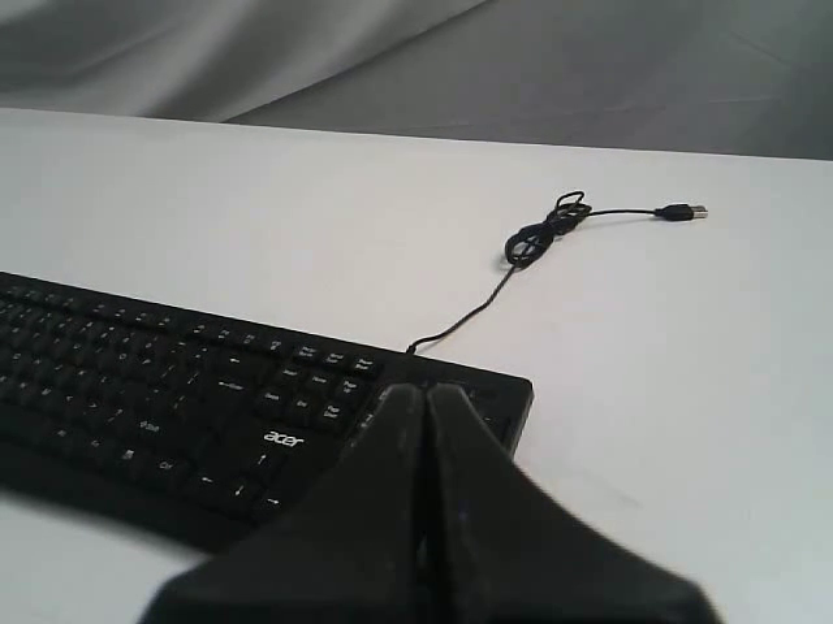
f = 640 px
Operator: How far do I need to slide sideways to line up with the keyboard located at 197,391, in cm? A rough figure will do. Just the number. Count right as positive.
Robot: -12
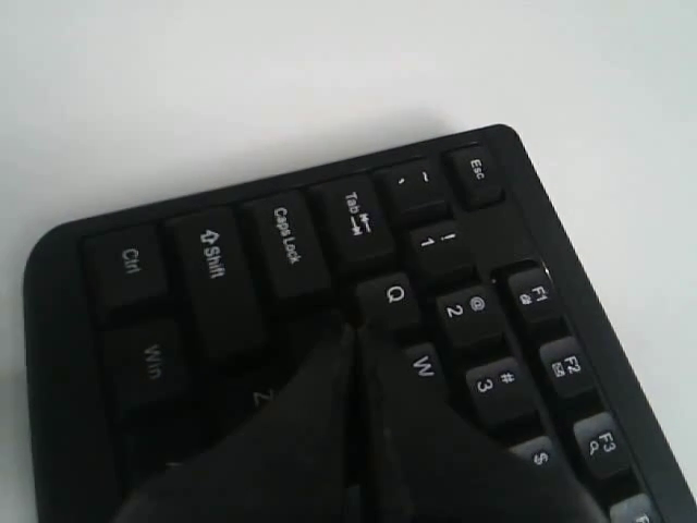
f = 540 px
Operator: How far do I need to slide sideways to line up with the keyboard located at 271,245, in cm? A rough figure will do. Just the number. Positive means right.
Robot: -2
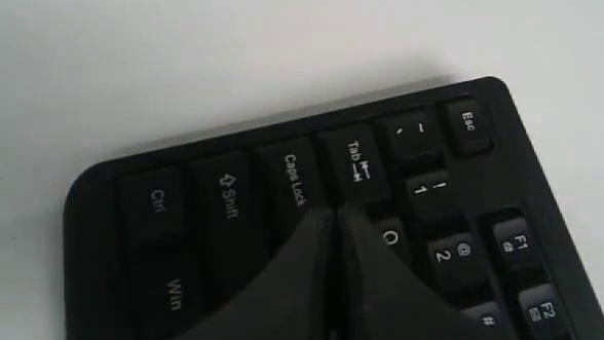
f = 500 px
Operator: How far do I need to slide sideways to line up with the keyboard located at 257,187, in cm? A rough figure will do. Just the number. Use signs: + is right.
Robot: -2
